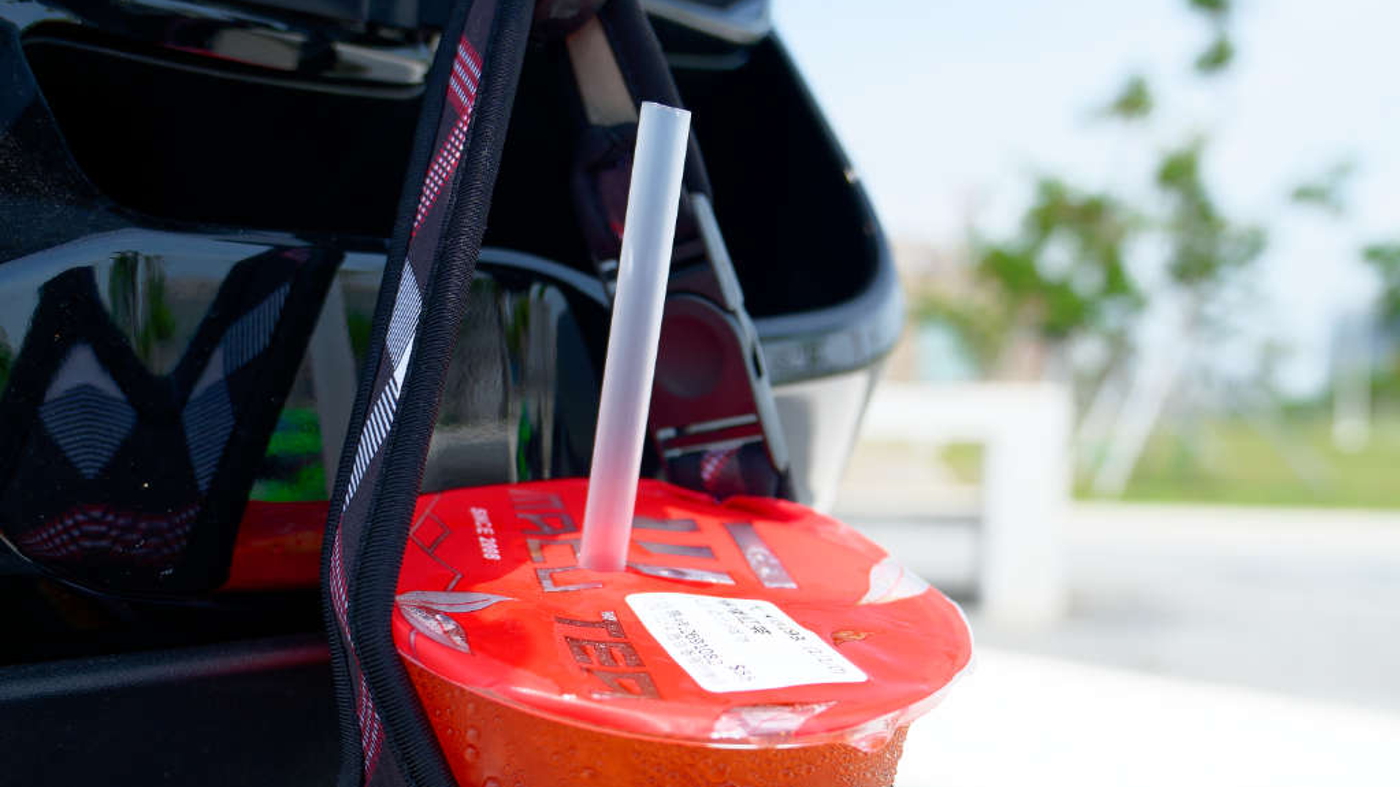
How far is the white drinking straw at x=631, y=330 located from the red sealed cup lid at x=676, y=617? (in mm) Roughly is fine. 53 mm
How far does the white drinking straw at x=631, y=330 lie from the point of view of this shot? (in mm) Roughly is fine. 292 mm
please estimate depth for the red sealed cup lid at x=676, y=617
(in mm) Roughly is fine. 277 mm
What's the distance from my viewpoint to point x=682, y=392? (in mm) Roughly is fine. 351 mm
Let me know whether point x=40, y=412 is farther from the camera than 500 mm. No
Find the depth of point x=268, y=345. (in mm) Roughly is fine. 302 mm
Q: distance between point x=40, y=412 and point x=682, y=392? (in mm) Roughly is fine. 134 mm
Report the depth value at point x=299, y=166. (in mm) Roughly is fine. 335 mm
